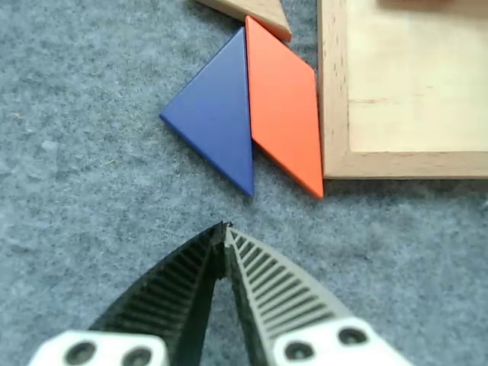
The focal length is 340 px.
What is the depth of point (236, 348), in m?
0.13
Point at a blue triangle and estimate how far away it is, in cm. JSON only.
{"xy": [209, 112], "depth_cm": 12.7}
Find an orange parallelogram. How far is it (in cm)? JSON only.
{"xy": [285, 130], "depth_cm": 12.7}
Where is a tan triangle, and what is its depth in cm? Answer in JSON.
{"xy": [268, 11], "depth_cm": 13.2}
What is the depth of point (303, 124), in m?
0.13
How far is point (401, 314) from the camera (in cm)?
12.8
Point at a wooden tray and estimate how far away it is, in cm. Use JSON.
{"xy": [404, 62], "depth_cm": 13.4}
